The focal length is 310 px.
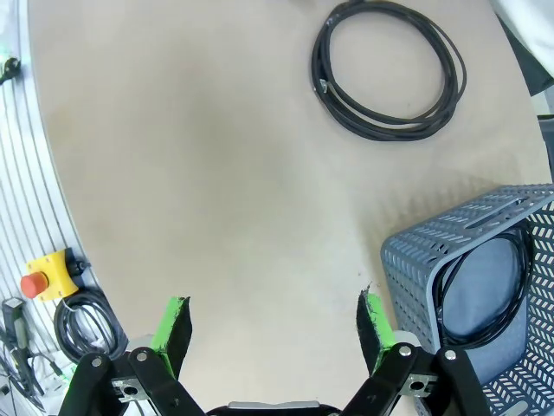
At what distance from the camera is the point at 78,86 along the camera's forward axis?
0.29 metres

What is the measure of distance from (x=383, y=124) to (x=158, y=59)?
246 millimetres

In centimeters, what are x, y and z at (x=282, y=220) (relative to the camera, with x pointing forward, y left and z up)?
(31.2, -0.6, -0.6)

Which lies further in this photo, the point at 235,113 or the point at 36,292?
the point at 36,292

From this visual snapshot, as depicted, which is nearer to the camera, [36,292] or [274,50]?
[274,50]

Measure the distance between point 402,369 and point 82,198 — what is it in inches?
13.51

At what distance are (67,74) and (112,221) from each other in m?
0.19

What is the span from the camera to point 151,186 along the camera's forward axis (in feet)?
1.00

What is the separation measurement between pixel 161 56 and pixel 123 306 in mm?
278

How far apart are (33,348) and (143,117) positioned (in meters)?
0.56

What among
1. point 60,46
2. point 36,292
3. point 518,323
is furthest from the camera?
point 36,292

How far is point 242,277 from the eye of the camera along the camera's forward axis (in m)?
0.32

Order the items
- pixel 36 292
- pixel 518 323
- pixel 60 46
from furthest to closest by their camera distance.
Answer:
pixel 36 292, pixel 518 323, pixel 60 46

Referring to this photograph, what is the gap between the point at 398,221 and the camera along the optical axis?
1.035ft

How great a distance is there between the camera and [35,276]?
0.38 metres

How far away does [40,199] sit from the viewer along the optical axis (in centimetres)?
44.0

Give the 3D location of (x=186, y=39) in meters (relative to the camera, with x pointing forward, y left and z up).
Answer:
(0.286, 0.095, 0.185)

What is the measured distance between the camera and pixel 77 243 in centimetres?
45.3

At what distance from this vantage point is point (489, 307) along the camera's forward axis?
32.8 cm

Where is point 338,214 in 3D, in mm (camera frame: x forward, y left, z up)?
(313, -63, 0)

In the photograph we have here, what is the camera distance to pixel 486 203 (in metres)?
0.28

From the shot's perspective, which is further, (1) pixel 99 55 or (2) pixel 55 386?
(2) pixel 55 386

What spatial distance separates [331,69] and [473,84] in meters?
0.18
